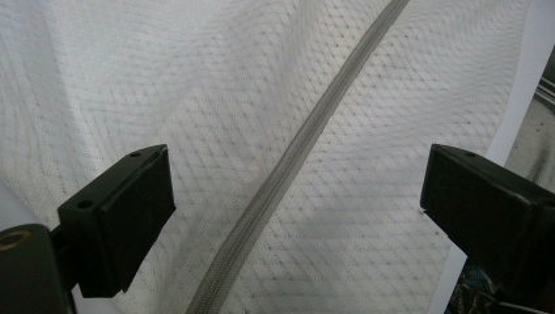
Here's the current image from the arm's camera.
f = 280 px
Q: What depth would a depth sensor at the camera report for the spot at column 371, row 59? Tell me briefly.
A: Roughly 180 mm.
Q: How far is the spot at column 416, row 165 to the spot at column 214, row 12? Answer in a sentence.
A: That's roughly 155 mm.
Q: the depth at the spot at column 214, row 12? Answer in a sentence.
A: I'd estimate 181 mm.
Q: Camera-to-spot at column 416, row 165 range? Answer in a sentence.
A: Its depth is about 156 mm.
